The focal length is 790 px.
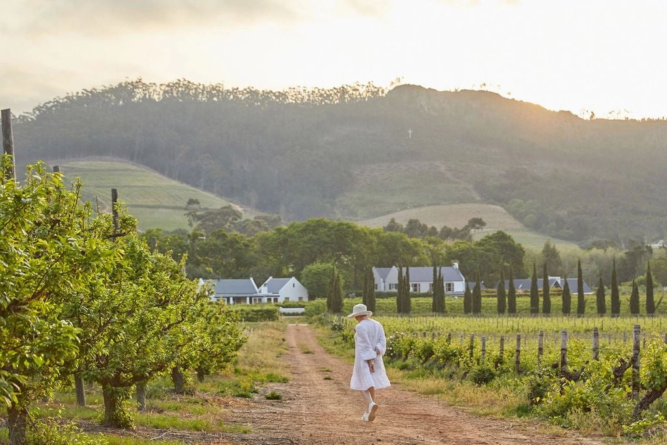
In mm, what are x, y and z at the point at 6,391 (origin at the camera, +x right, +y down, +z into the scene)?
(-2573, 1326, 6246)

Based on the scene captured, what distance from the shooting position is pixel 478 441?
12336 mm

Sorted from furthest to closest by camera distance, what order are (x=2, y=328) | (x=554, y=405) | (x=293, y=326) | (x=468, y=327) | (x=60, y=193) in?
(x=293, y=326) → (x=468, y=327) → (x=554, y=405) → (x=60, y=193) → (x=2, y=328)

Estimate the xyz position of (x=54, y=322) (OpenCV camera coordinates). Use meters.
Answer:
(-2.85, 1.03, 8.12)

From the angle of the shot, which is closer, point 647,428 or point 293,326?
point 647,428

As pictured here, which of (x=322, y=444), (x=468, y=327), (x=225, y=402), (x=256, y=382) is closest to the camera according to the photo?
(x=322, y=444)

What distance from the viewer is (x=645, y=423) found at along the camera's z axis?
1199 centimetres

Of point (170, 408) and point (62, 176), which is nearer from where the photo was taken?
point (62, 176)

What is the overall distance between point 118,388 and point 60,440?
3.06 m

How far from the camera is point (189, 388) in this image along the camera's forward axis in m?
19.8

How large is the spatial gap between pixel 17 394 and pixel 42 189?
2.64m

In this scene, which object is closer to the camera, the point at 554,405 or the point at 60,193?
the point at 60,193

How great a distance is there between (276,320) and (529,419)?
6449 centimetres

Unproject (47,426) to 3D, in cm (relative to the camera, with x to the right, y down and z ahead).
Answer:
(-362, 258, 1004)

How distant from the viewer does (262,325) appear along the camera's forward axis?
6756 cm

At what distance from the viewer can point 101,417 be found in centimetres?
1358

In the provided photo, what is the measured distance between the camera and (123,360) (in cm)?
1279

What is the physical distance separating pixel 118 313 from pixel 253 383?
1341 centimetres

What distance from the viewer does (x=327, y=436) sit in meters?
12.7

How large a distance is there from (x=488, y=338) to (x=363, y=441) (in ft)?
105

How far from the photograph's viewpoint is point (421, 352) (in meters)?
27.4

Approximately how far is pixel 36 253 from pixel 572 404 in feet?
32.8

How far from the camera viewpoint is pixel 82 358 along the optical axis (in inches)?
419
